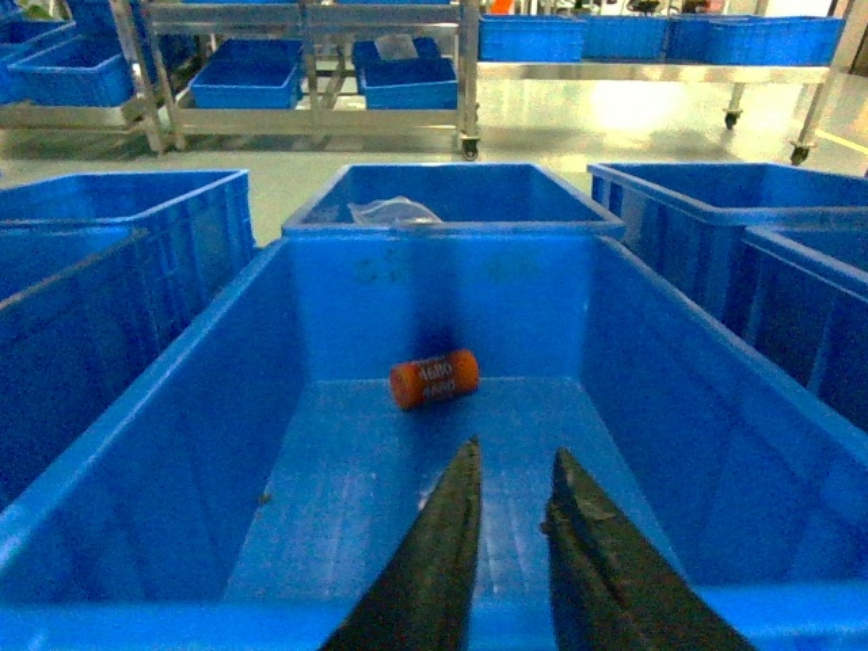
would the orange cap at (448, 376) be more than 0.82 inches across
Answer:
yes
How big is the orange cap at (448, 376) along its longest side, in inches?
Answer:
3.4 inches
